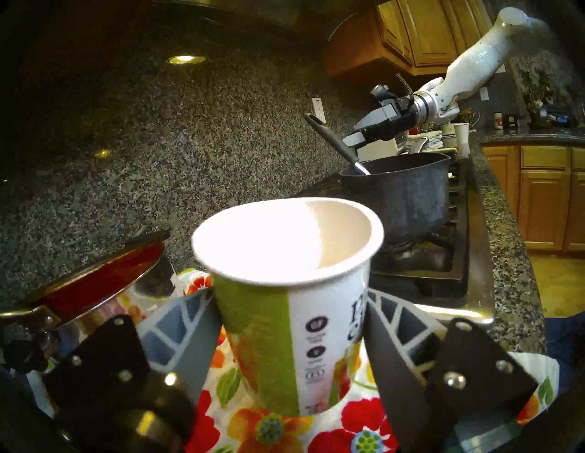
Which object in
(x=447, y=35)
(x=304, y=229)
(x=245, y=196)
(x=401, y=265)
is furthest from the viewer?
(x=447, y=35)

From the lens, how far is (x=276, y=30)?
690 millimetres

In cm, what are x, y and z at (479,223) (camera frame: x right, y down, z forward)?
(30.6, -0.6, 32.4)

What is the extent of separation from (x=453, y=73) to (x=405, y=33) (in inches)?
48.22

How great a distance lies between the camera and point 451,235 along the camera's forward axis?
0.883 ft

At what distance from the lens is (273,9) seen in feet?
1.989

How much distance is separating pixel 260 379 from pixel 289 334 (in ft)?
0.118

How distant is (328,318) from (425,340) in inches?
1.34

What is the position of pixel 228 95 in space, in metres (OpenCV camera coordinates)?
(-0.180, -0.372, 0.592)

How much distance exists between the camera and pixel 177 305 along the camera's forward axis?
8.1cm

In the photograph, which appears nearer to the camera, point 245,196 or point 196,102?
point 196,102

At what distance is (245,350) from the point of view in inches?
3.37

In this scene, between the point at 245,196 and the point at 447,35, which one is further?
the point at 447,35

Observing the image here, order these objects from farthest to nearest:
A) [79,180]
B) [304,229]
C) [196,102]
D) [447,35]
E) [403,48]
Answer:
1. [447,35]
2. [403,48]
3. [196,102]
4. [79,180]
5. [304,229]

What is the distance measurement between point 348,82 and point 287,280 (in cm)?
135.7

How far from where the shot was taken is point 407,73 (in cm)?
117.9

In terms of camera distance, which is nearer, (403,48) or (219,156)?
(219,156)

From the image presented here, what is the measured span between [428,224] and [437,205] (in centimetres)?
2.6

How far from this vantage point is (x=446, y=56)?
124.5 centimetres

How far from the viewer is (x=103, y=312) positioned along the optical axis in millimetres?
170

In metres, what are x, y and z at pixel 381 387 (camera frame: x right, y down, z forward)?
(0.034, 0.060, 0.076)

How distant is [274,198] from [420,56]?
147.8cm

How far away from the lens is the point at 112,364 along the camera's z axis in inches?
1.98
